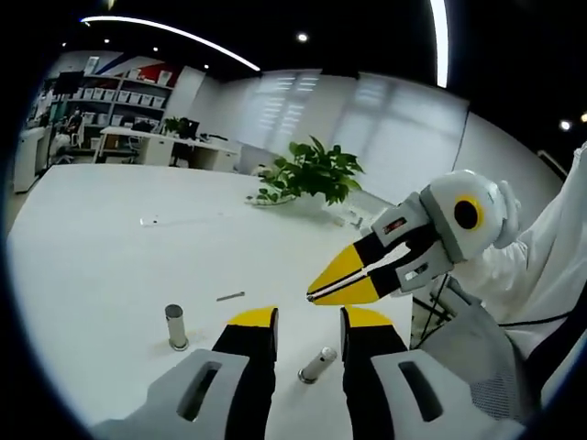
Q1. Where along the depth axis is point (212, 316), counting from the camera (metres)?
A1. approx. 0.230 metres

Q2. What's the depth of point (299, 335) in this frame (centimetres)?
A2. approx. 26.4 centimetres

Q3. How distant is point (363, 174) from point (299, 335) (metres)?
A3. approx. 2.482 metres

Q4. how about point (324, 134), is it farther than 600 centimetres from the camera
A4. no

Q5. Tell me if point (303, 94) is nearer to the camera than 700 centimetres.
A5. yes

